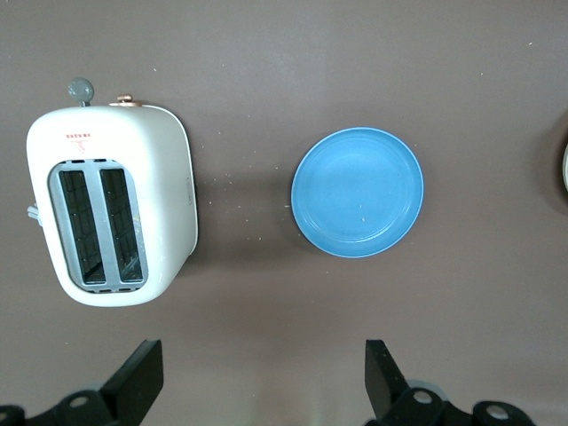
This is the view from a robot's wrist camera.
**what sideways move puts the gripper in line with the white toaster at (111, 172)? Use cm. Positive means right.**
-18.3

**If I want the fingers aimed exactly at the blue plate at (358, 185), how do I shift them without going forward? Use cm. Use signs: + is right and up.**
11.8, 7.7

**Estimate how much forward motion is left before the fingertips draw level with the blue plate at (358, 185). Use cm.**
37.1

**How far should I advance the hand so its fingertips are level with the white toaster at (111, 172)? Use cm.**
22.0

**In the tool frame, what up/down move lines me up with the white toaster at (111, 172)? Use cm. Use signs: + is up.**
9.2

